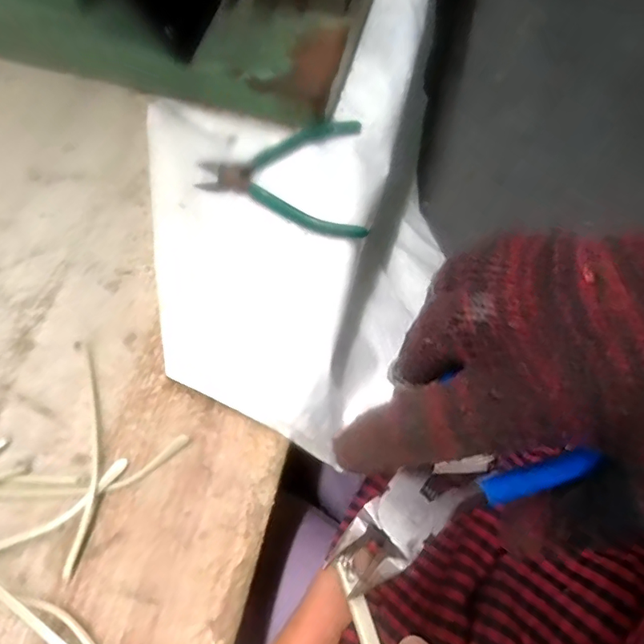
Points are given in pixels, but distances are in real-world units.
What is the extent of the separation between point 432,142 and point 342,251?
3.994ft

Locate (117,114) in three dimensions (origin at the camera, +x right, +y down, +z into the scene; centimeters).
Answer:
(-16.1, -16.3, 41.6)

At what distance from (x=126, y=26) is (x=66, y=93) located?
0.084m

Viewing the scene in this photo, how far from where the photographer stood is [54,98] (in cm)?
42.0

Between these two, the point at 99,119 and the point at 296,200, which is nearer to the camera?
the point at 296,200

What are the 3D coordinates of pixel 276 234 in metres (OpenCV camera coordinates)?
(-0.032, -0.062, 0.373)

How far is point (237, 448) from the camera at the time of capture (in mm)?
324

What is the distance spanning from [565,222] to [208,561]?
1496 mm

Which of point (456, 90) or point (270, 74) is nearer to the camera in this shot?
point (270, 74)

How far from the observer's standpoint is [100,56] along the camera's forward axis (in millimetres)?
410

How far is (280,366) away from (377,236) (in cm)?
30.9

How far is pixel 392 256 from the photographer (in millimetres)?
603

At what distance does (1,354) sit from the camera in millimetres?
344

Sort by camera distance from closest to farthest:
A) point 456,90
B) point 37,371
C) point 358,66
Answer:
point 37,371 → point 358,66 → point 456,90

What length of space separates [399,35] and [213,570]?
0.441m

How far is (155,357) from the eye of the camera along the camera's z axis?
345mm

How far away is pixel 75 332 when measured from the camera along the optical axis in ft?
1.147

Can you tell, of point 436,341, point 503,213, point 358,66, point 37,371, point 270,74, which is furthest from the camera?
point 503,213

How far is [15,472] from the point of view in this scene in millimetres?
309

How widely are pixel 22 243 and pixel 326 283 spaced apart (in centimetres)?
21.7

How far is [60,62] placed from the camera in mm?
425

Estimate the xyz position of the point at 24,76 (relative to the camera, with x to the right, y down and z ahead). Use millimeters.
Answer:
(-240, -198, 426)

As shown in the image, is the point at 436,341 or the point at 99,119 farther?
the point at 99,119
